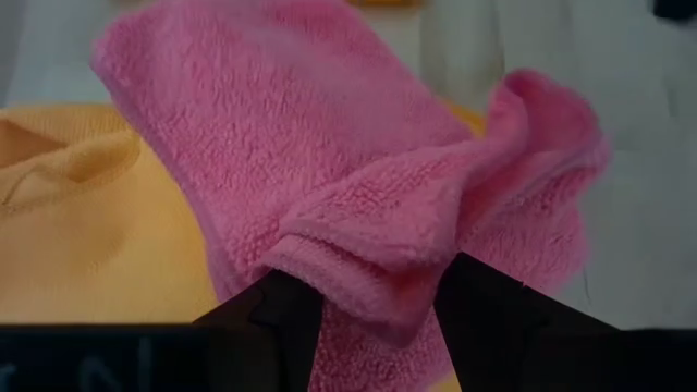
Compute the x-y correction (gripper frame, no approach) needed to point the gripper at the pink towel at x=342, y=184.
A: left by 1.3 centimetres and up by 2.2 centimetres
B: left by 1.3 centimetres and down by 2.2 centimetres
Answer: A
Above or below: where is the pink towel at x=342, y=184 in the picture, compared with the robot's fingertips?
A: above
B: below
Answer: A
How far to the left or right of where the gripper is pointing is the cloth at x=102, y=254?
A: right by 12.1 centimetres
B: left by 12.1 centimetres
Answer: B
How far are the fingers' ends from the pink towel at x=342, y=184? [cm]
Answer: 2.7 centimetres
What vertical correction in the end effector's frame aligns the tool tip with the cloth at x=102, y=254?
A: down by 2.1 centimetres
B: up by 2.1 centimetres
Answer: A
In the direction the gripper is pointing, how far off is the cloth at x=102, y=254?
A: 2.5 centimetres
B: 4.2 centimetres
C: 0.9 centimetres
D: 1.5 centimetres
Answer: B
